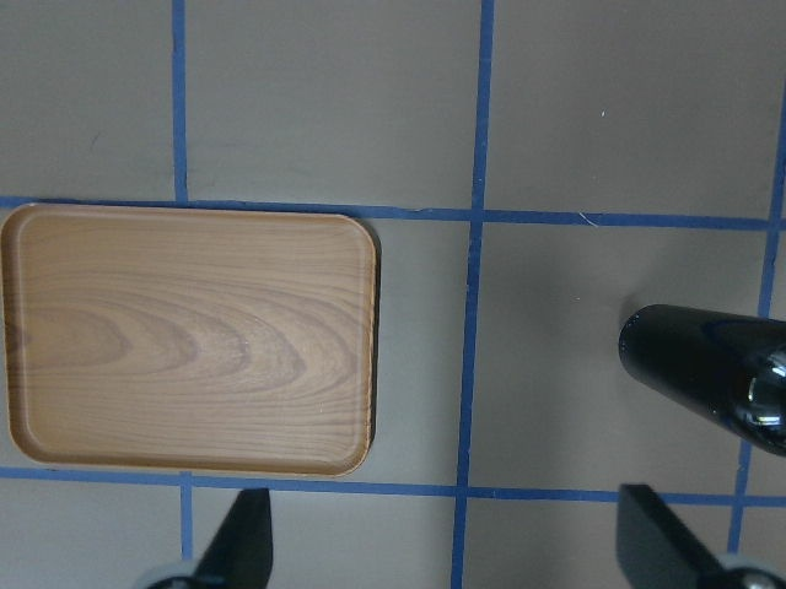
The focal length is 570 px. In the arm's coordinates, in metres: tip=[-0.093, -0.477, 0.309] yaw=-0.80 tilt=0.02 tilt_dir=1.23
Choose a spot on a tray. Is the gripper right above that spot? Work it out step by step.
Tray: at (178, 338)
Where the gripper would land: (417, 328)
Error right in the image ≈ -0.205 m
Error up in the image ≈ -0.006 m
Image right, in the arm's axes = (cos(yaw), sin(yaw)) = (cos(-0.80), sin(-0.80)) = (0.697, -0.717)
Image up, in the arm's axes = (-sin(yaw), cos(yaw)) = (0.717, 0.697)
Move = error right × image right + error up × image up = -0.205 × (0.697, -0.717) + (-0.006) × (0.717, 0.697) = (-0.147, 0.143) m
Target = tip + move = (-0.093, -0.477) + (-0.147, 0.143) = (-0.240, -0.334) m
Length of the move = √((-0.147)² + 0.143²) = 0.205 m
Lined up (within 0.02 m)? 0.205 ≥ 0.02, so no
